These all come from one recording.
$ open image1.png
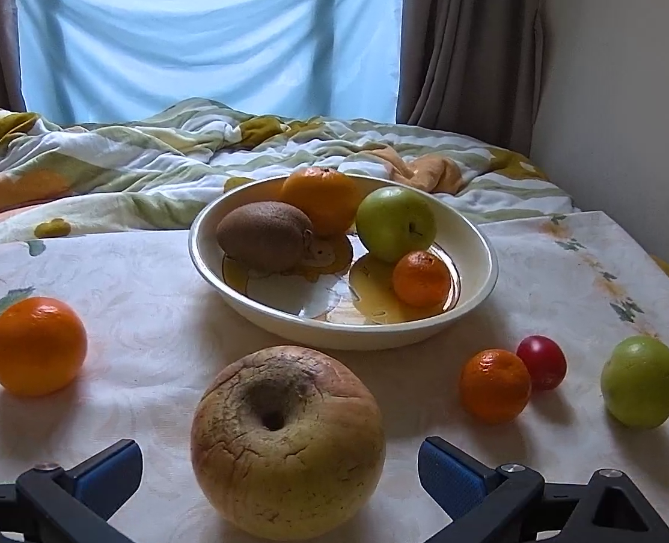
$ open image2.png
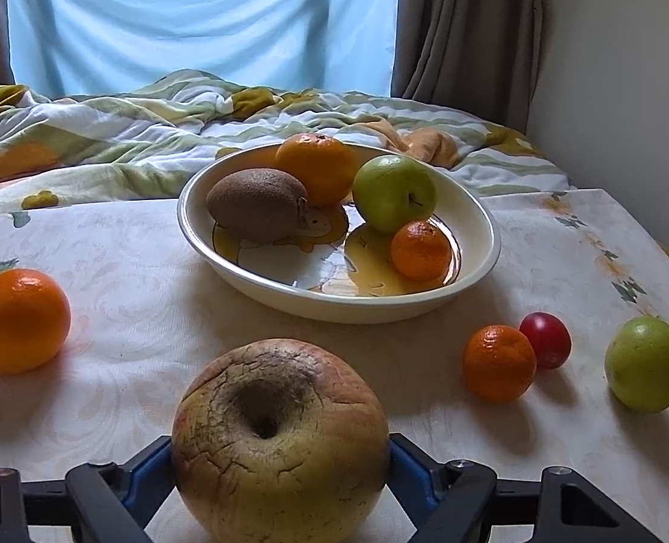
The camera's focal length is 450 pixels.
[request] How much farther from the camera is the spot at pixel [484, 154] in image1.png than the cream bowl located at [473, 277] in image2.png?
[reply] 0.851 m
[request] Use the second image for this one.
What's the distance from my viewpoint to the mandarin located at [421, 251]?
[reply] 0.248 m
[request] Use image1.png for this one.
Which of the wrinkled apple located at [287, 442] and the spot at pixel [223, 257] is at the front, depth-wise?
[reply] The wrinkled apple located at [287, 442]
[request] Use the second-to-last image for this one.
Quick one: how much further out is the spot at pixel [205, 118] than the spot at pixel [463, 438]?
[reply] 0.910 m
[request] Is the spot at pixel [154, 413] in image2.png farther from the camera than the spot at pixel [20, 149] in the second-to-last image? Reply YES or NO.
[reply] NO
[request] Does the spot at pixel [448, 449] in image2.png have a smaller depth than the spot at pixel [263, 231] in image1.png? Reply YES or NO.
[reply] YES
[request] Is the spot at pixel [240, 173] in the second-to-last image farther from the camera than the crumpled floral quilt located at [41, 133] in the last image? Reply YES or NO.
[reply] YES
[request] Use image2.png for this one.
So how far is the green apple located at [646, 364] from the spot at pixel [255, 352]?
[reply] 0.198 m
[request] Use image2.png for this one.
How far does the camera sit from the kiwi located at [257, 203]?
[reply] 0.254 m
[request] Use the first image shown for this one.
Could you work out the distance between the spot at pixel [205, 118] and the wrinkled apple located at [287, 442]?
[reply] 1.132 m
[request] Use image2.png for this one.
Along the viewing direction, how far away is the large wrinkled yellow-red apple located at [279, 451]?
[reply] 0.107 m
